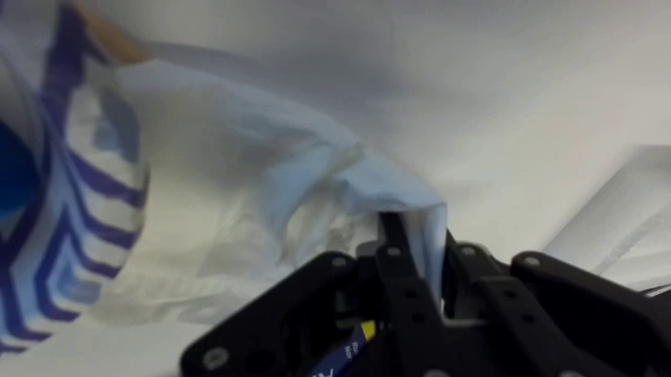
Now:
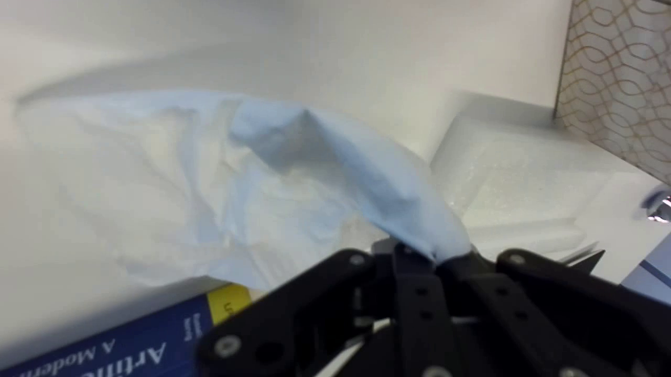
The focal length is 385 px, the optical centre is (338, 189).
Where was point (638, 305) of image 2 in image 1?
on the gripper
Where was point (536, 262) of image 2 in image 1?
on the gripper
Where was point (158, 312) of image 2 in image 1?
hidden
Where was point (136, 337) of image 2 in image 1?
hidden
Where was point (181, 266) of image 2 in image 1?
hidden
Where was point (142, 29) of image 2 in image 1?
[376, 128]
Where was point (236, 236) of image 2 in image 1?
hidden
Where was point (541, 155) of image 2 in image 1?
out of view
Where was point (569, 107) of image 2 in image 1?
out of view
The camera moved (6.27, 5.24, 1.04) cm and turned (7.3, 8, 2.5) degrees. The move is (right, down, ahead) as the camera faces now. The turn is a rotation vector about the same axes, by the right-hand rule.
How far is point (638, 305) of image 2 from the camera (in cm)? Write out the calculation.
Match in image 1: it moves with the camera, so can't triangulate
Depth by eye ≈ 9.9 cm
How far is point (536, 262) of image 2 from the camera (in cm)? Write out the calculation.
Match in image 1: it moves with the camera, so can't triangulate
Depth by eye ≈ 11.8 cm
